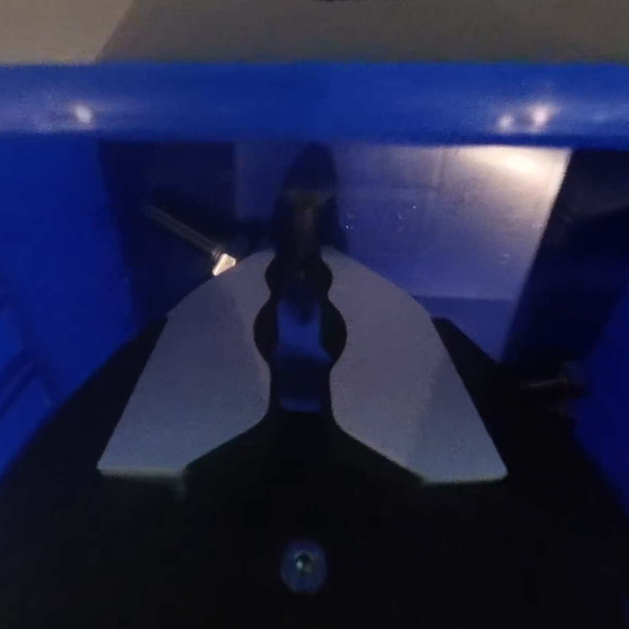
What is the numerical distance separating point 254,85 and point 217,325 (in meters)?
0.062

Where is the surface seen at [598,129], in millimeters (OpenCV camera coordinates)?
(28, -18, 40)

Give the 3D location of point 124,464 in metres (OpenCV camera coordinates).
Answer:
(-0.030, 0.023, 0.066)

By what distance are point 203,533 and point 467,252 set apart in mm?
124

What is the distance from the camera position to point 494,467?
0.224ft

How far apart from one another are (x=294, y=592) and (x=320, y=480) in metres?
0.108

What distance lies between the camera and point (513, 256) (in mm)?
146

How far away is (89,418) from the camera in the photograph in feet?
0.236

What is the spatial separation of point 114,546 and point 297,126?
0.186 ft

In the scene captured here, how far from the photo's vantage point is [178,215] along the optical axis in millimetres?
137

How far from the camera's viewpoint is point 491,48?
0.109 meters

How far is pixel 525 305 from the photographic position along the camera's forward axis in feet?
0.519

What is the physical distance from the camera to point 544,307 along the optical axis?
158mm

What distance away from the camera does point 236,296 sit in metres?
0.101

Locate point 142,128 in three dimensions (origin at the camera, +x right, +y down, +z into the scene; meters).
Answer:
(-0.017, -0.019, 0.039)

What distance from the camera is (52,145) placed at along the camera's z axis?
0.100 meters
